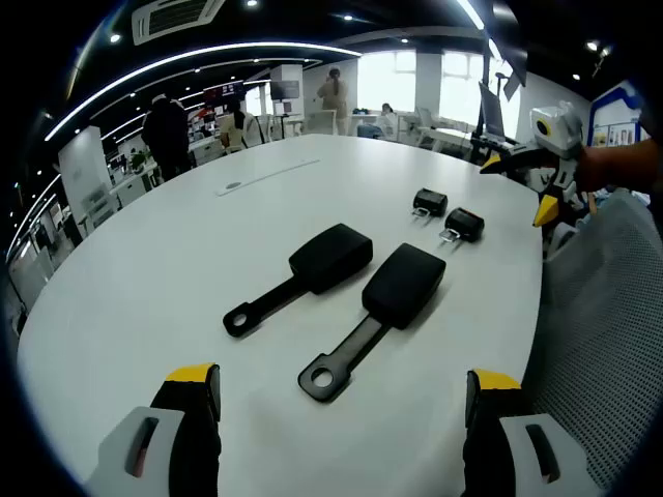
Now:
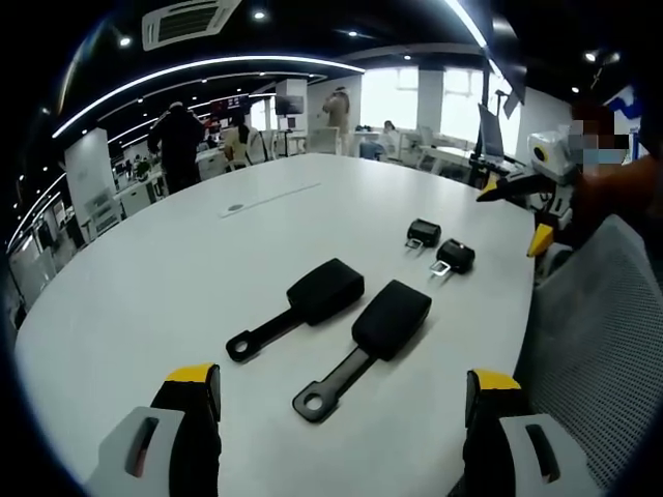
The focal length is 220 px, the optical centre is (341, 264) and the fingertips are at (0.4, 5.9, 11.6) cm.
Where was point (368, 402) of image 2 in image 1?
[382, 376]
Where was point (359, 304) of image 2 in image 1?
[368, 271]
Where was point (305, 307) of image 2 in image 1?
[308, 274]
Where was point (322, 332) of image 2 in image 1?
[328, 301]
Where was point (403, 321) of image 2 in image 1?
[417, 287]
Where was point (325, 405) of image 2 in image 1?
[336, 381]
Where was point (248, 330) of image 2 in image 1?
[247, 302]
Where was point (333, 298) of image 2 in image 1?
[339, 264]
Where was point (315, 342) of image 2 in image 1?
[321, 311]
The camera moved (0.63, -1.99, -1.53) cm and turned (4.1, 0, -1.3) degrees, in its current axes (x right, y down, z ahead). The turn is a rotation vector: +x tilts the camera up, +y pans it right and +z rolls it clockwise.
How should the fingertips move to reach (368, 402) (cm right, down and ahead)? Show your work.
Match in image 1: (382, 376)
Lens distortion: noticeable, but triangulation still works here
With the camera's turn undone = (382, 376) rotated by (-4.1, 0, 1.3) degrees = (381, 398)
Disparity in x = 381 - 368 = 13 px
Pixels from centre = 381 - 341 = 40 px
Depth = (focal length × move right - pixels from centre × move ahead) / disparity = (220 × 0.63 - 40 × (-1.53)) / 13 = (138.6 - (-61.2)) / 13 = 199.8 / 13 = 15.4 cm
Right of the camera ≈ 2.2 cm
Down from the camera ≈ 11.3 cm
From the fingertips = (right, down, depth) - fingertips = (2.2, 11.3, 15.4) - (0.4, 5.9, 11.6) = (1.8, 5.4, 3.8) cm
Would the fingertips close on that exact spot? no
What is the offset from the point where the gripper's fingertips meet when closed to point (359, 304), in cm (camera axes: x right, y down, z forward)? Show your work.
Match in image 1: (368, 271)
Lens distortion: small
With the camera's turn undone = (368, 271) rotated by (-4.1, 0, 1.3) degrees = (368, 287)
Disparity in y = 287 - 304 = -17 px
Pixels from centre = 287 - 264 = 23 px
Depth = (focal length × move down - pixels from centre × move ahead) / disparity = (220 × (-1.99) - 23 × (-1.53)) / (-17) = (-437.8 - (-35.19)) / (-17) = -402.61 / (-17) = 23.7 cm
Right of the camera = (x - centre x) × depth / focal length = (359 - 341) × 23.7 / 220 = 1.9 cm
Down from the camera = (y - centre y) × depth / focal length = (304 - 264) × 23.7 / 220 = 4.3 cm
From the fingertips = (right, down, depth) - fingertips = (1.9, 4.3, 23.7) - (0.4, 5.9, 11.6) = (1.5, -1.6, 12.1) cm
Would the fingertips close on that exact spot? no
